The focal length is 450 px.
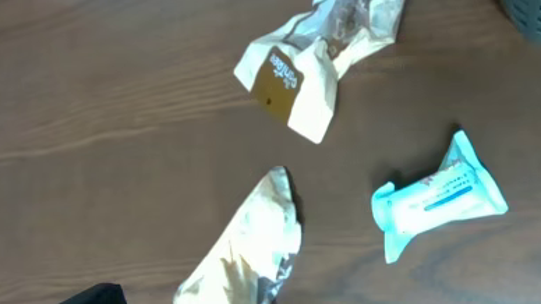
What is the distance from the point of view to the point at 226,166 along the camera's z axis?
543mm

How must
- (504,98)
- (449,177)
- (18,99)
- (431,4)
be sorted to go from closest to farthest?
(449,177) < (504,98) < (431,4) < (18,99)

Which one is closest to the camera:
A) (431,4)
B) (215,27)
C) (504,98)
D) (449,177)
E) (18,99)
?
(449,177)

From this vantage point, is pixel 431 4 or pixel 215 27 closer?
pixel 431 4

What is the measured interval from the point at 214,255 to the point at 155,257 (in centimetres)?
11.3

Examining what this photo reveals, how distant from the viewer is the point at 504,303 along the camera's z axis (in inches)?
15.36

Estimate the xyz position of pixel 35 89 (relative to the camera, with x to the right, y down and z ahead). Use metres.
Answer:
(-0.328, -0.088, 0.698)

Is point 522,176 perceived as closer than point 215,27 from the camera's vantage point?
Yes

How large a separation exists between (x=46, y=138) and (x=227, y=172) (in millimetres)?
285

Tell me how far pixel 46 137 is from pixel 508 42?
1.967 ft

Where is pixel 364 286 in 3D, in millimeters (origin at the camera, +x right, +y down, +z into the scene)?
(95, 135, 447)

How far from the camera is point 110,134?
62.3 centimetres

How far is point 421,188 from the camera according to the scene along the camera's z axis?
1.305ft

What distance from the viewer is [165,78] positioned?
60.9 centimetres

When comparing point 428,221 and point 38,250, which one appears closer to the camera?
point 428,221

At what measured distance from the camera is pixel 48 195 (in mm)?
641

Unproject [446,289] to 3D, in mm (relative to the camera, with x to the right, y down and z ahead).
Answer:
(169, 132, 414)

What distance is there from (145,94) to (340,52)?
0.267 metres

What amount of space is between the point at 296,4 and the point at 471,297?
386mm

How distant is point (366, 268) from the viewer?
0.450 m

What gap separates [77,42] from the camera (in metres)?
0.687

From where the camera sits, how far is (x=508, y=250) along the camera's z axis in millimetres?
398

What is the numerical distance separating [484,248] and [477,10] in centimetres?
25.3
